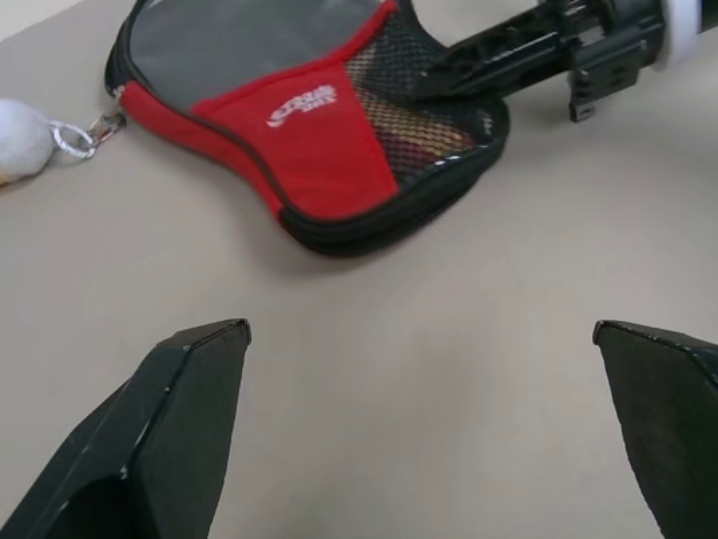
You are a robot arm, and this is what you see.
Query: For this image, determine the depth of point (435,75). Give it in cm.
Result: approximately 25.6cm
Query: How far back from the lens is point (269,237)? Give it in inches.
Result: approximately 9.8in
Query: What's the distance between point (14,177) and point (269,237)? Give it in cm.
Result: approximately 14.5cm
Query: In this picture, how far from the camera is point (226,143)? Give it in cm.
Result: approximately 26.9cm
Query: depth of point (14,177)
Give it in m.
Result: approximately 0.281m
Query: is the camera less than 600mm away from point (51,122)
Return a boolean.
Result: true
